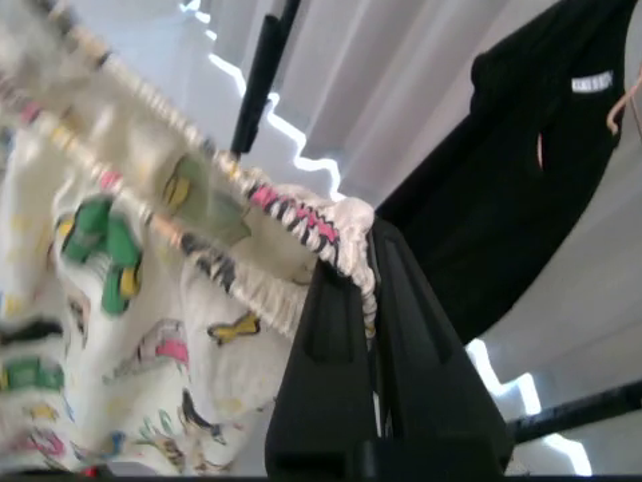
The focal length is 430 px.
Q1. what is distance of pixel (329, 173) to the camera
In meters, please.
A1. Roughly 1.414 meters from the viewpoint.

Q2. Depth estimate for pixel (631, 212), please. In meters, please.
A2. Around 0.750 meters.

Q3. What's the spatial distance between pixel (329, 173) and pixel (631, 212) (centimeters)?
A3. Estimated: 86.0 centimeters.

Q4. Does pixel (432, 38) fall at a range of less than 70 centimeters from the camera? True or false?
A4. False.

